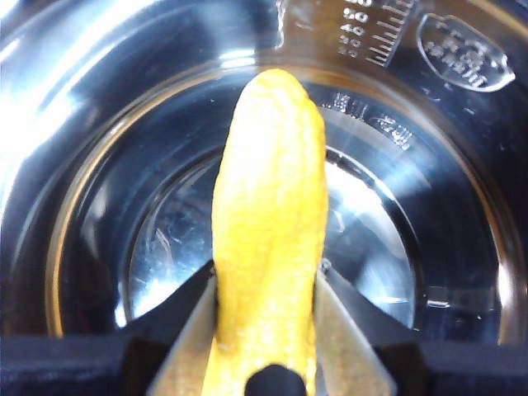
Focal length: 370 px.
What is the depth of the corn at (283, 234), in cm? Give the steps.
Real size ≈ 3.8 cm
Endpoints: (212, 230), (324, 237)
Size in the image = √((324 - 212)² + (237 - 230)²) = 112 px
Depth = focal length × real size / size in the image = 370 × 3.8 / 112 = 12.6 cm
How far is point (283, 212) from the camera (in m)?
0.121
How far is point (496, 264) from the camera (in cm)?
14.0
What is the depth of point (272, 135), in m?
0.122
